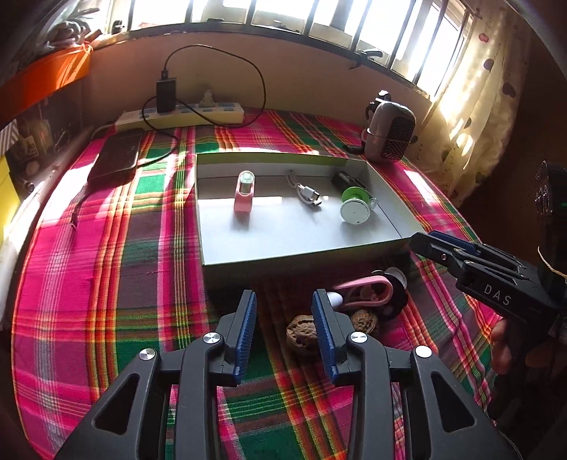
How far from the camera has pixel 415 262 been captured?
9.22 inches

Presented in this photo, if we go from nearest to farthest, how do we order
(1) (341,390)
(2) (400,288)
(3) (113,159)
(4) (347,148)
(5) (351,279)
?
(1) (341,390) → (2) (400,288) → (5) (351,279) → (3) (113,159) → (4) (347,148)

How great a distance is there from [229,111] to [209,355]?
41.3 cm

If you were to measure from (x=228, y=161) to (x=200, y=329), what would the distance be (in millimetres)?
183

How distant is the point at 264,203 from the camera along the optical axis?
235 mm

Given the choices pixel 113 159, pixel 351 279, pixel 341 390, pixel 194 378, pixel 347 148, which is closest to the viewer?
pixel 194 378

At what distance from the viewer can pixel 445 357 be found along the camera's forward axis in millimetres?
157

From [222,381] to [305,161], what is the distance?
0.262 m

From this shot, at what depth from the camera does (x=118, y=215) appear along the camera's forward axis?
0.596 feet

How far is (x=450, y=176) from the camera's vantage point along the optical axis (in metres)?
0.648

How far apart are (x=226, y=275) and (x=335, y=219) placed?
0.488ft

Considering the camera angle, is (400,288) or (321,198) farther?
(321,198)

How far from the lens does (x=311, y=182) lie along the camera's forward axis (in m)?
0.283

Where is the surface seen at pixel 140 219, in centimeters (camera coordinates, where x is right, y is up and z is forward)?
(-14.5, 2.1, 18.7)

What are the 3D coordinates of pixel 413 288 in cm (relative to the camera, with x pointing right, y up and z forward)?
(14.6, -5.4, 20.9)

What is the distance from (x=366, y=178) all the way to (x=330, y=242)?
14.9 cm

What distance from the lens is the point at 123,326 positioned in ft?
0.399

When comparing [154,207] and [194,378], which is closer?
[194,378]

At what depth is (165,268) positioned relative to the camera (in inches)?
6.41

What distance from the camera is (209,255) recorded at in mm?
178

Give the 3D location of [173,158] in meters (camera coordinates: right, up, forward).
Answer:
(-0.154, 0.114, 0.262)

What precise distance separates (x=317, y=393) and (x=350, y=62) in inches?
26.21
